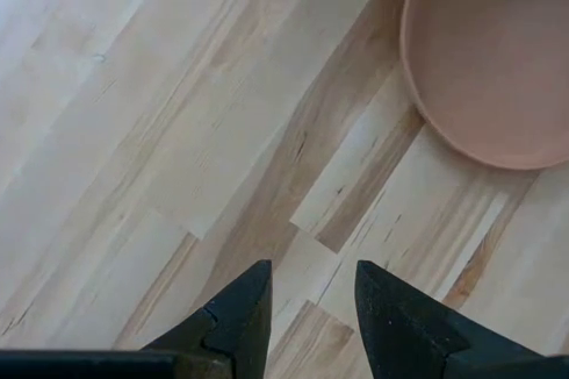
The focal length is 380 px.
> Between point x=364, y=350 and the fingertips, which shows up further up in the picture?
In the picture, the fingertips appear further up.
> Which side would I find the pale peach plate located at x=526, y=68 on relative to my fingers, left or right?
Right, that's it.
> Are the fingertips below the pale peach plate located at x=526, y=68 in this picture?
Yes.
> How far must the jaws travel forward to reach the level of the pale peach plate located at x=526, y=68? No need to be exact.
22 cm from the fingertips.
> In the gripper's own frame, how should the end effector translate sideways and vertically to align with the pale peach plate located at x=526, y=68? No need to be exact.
Go 18 cm to the right and 6 cm up.
